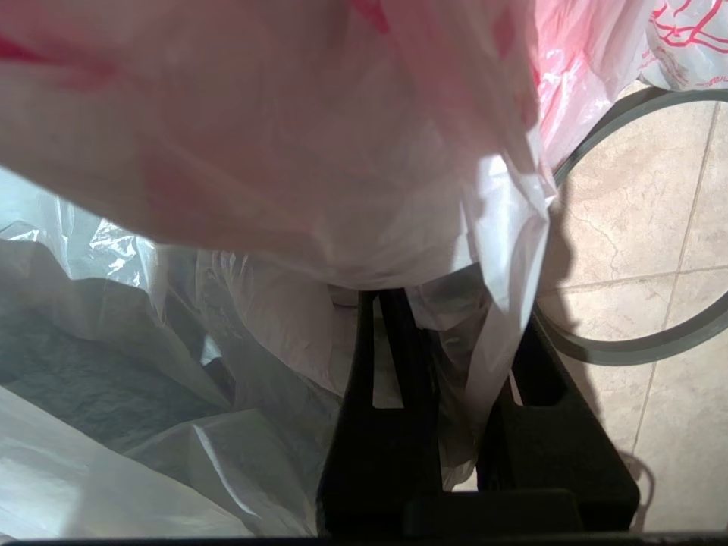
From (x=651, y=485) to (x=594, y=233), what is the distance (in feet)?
1.265

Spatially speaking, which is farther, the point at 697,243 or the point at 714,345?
the point at 714,345

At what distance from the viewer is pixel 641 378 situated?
0.477 meters

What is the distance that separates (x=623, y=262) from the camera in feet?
1.325

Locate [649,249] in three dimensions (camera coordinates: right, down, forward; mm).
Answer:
(243, -20, 399)

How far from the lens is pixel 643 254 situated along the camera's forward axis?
40.1 centimetres

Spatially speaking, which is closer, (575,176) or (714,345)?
(575,176)

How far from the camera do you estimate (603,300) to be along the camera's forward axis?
0.422m

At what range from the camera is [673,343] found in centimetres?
44.9

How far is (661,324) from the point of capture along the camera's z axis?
0.442m

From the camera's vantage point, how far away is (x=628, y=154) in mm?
355

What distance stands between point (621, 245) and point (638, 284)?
4.8 centimetres

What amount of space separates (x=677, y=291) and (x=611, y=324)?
6.6 cm

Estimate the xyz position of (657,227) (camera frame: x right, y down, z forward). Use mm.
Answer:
(243, -38, 389)

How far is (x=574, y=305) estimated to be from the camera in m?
0.422

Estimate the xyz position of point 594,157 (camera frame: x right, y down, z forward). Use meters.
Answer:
(0.172, -0.087, 0.354)

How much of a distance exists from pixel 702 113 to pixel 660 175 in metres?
0.052

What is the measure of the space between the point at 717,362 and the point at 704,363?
0.053 feet

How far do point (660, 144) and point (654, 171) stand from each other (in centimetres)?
2.1

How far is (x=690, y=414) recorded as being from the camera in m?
0.509
